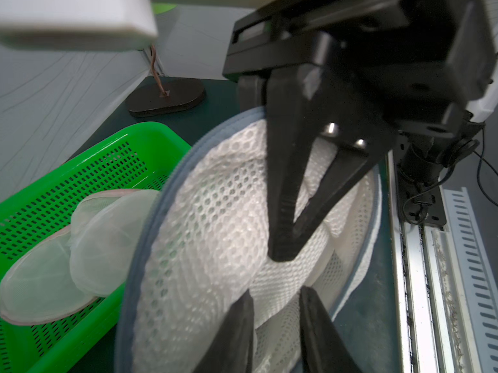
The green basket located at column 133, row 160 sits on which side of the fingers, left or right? left
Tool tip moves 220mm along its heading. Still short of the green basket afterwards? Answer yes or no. yes
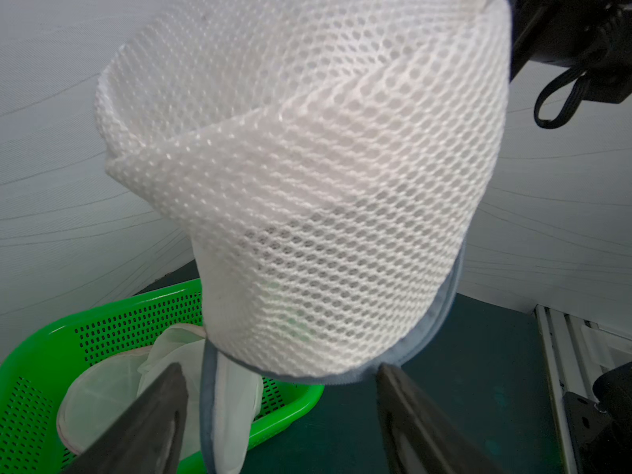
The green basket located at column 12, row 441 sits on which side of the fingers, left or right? left
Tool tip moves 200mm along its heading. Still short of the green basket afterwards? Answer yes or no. no
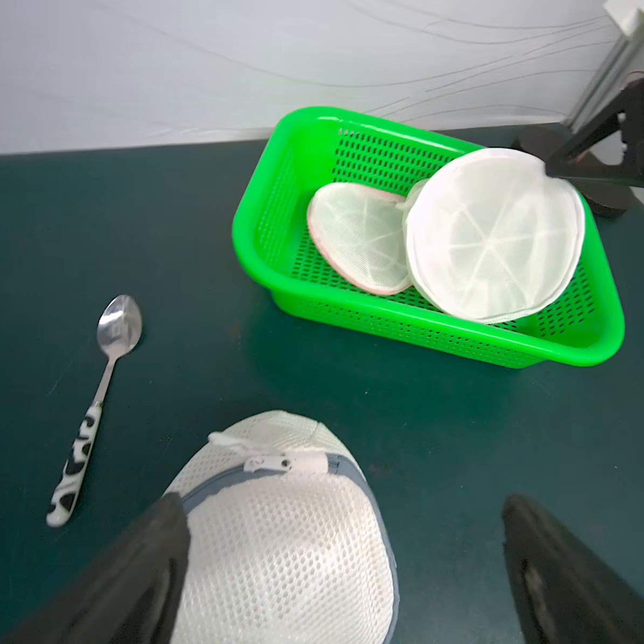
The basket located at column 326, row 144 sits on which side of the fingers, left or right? left
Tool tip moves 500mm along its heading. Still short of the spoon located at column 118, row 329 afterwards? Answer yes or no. no
